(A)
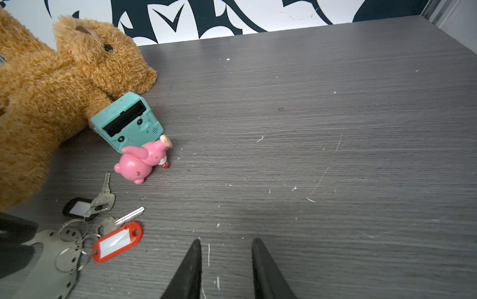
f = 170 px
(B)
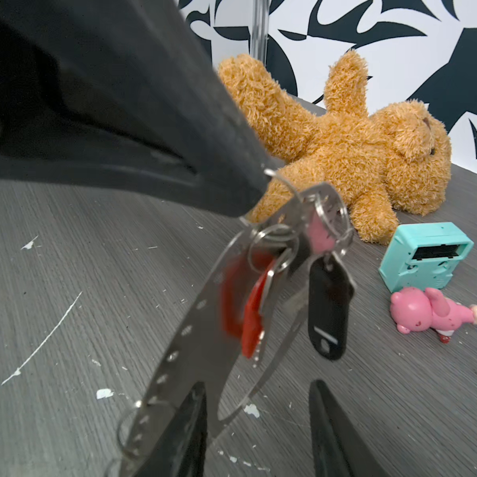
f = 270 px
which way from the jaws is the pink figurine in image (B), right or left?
right

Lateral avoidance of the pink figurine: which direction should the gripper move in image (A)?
right

